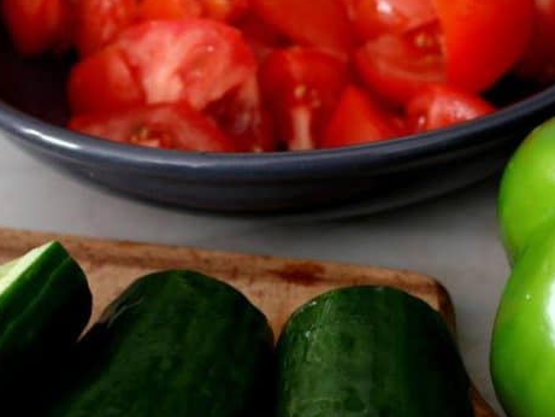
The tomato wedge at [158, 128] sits 39 centimetres from the camera.
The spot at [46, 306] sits 32 centimetres from the camera.
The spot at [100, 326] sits 34 centimetres from the camera.
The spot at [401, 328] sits 33 centimetres from the camera.
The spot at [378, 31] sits 42 centimetres from the camera.
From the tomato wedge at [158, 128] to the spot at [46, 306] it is 8 centimetres.
